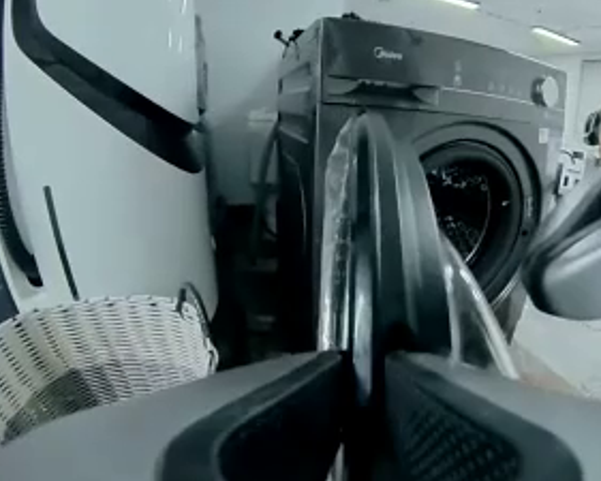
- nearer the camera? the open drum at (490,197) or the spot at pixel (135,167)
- The spot at pixel (135,167).
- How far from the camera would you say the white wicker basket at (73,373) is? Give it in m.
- About 0.542 m.
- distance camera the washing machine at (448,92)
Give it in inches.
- About 18.6 in.
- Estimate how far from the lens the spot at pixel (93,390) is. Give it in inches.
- About 22.4 in.
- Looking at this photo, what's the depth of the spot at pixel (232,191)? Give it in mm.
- About 1895 mm.
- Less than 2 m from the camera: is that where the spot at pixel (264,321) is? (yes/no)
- Yes.
